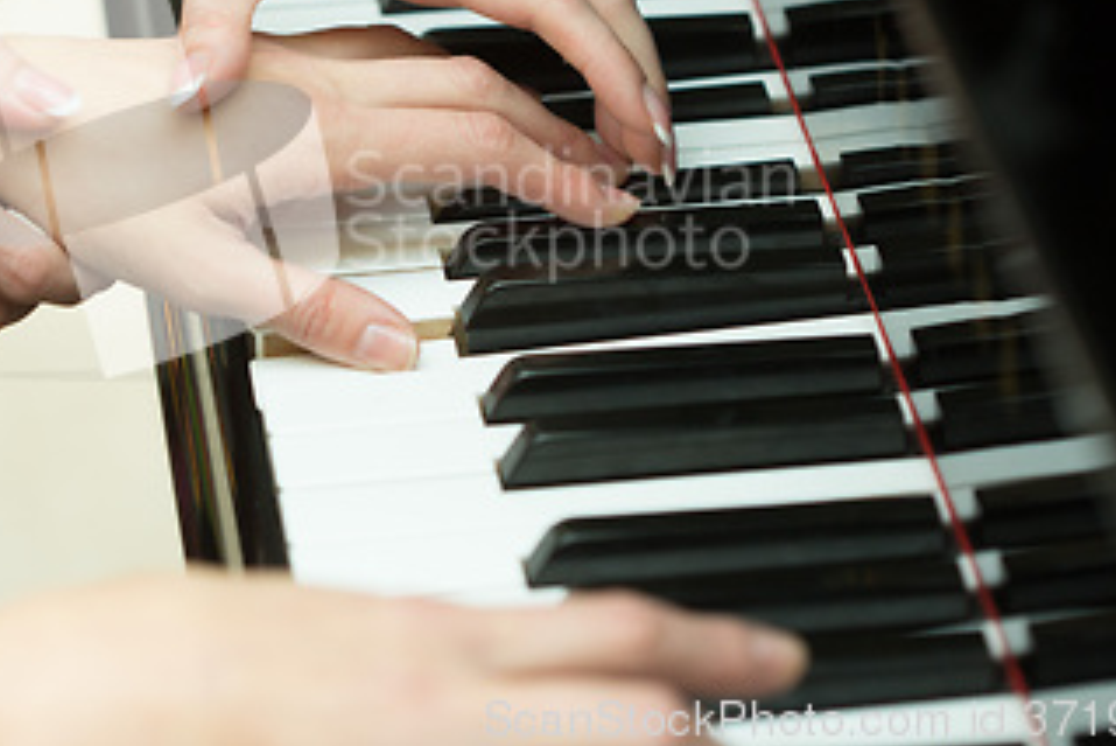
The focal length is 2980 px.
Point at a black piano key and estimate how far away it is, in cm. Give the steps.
Location: (736, 541)
Opposite edges: (523, 565), (942, 527)
Span in pixels = sqrt((942 - 523)**2 + (565 - 527)**2) = 421 px
True span ~ 9.3 cm
Distance from the camera = focal length * true span / span in pixels = 2980 * 9.3 / 421 = 65.8 cm
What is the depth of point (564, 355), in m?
0.696
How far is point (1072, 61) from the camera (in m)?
0.615
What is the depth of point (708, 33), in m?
0.789
